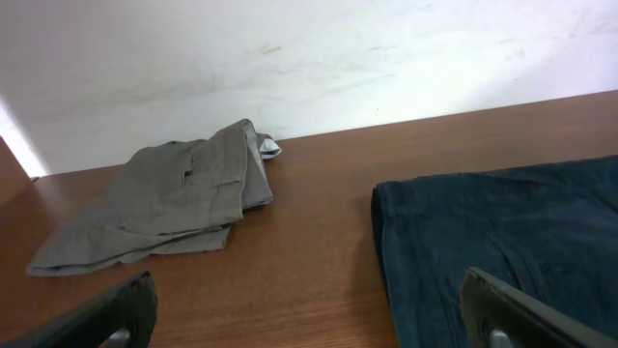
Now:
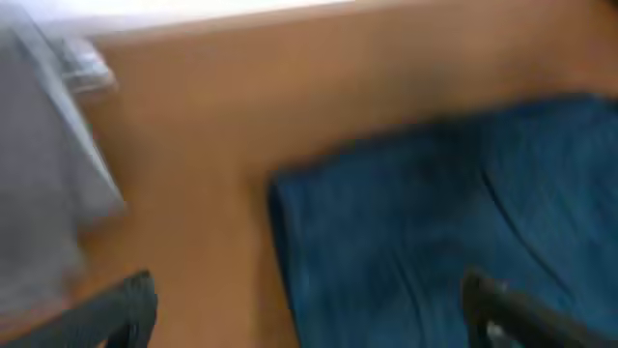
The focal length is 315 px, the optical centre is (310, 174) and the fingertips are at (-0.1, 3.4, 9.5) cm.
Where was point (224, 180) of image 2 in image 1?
[340, 200]
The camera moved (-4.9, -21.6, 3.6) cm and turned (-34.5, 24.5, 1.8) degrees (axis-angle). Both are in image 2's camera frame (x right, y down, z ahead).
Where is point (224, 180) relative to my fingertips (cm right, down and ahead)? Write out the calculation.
Same point in image 1: (340, 200)
Lens distortion: small
With the camera's turn undone = (340, 200) rotated by (34.5, -24.5, -1.8) degrees = (187, -13)
Shift in y = -13 - 180 = -193 px
Pixels from centre = -13 - 174 = -187 px
Depth = (focal length × move down - pixels from centre × move ahead) / shift = (315 × (-21.6) - (-187) × 3.6) / (-193) = (-6804 - (-673.2)) / (-193) = -6130.8 / (-193) = 31.8 cm
Right of the camera = (x - centre x) × depth / focal length = (224 - 310) × 31.8 / 315 = -8.7 cm
Down from the camera = (y - centre y) × depth / focal length = (180 - 174) × 31.8 / 315 = 0.6 cm
From the fingertips = (right, down, depth) - fingertips = (-8.7, 0.6, 31.8) - (-0.1, 3.4, 9.5) = (-8.6, -2.8, 22.3) cm
Is that point where the fingertips would close? no
